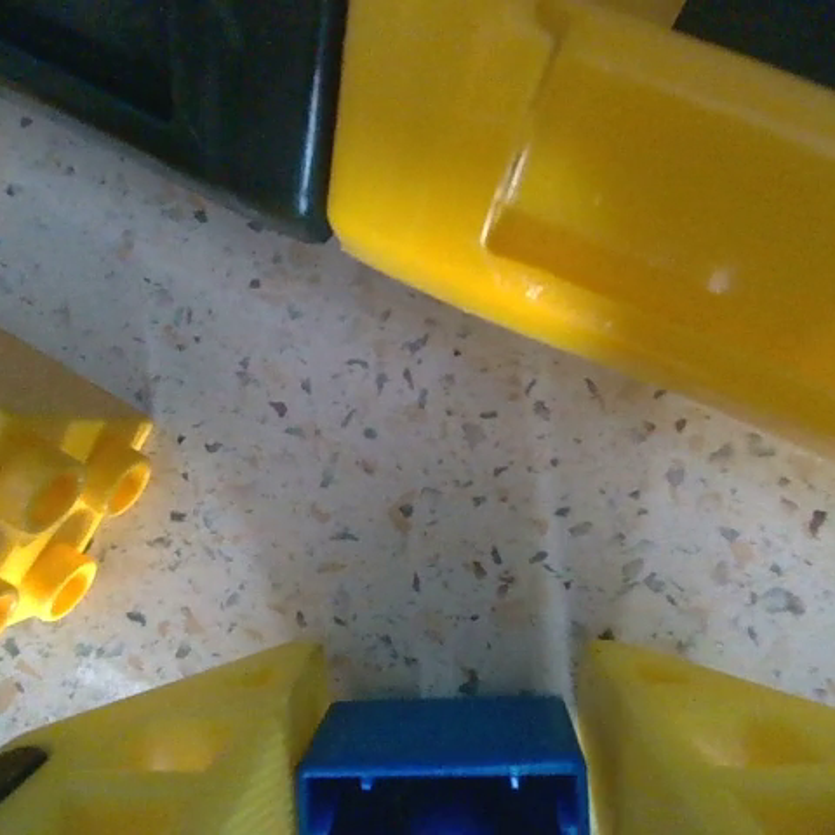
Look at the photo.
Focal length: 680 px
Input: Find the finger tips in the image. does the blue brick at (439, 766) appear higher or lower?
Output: In the image, the blue brick at (439, 766) appears lower than the finger tips.
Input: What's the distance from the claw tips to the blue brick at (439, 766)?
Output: From the end effector fingertips to the blue brick at (439, 766) it is 0.017 m.
